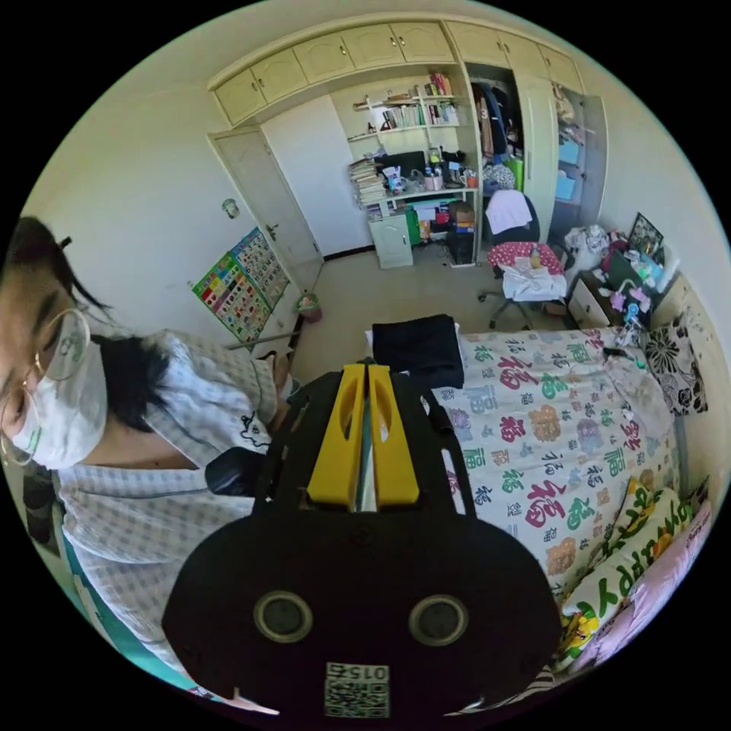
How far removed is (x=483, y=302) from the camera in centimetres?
157.9

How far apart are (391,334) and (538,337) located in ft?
2.616

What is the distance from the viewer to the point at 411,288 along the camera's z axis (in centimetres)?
190.1

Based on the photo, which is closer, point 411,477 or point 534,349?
point 411,477

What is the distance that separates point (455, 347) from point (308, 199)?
2.309 metres

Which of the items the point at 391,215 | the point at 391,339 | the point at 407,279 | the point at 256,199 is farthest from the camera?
the point at 407,279

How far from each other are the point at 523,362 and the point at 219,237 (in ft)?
6.318

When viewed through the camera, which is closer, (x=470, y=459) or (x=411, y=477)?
(x=411, y=477)

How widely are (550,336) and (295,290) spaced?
6.880 feet

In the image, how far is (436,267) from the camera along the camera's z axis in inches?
77.79

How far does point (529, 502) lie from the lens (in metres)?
0.564

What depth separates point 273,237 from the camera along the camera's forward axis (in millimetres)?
1621

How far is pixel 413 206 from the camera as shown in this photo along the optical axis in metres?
1.652

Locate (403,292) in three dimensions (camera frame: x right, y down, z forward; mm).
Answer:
(367, -719, 1907)

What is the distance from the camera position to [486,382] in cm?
86.7

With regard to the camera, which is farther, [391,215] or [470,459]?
[391,215]

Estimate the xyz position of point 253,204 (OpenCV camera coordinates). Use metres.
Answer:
(-0.919, -1.361, 1.320)

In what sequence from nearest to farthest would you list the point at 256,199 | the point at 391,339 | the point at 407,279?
the point at 391,339, the point at 256,199, the point at 407,279

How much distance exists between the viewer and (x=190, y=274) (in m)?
0.908

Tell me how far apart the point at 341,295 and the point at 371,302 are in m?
0.392

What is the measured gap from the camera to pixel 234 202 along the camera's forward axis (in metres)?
1.115

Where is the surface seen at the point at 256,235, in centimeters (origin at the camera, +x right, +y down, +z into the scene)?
(-87.8, -107.7, 140.5)

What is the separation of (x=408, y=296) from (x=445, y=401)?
1268 millimetres
